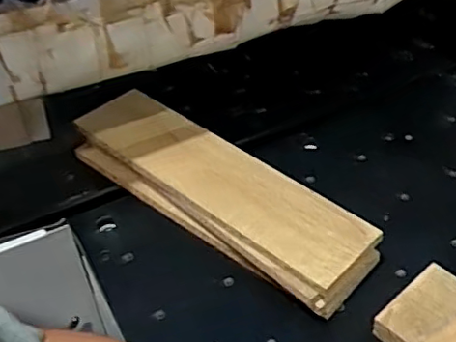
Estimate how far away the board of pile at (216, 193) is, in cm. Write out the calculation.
Endpoints: (97, 108), (354, 263)
Real span ≈ 33.0 cm
Span in the image = sqrt((354 - 97)^2 + (263 - 108)^2) = 300 px
Focal length ≈ 600 px
Depth = focal length * real span / span in the image = 600 * 33.0 / 300 = 66.0 cm
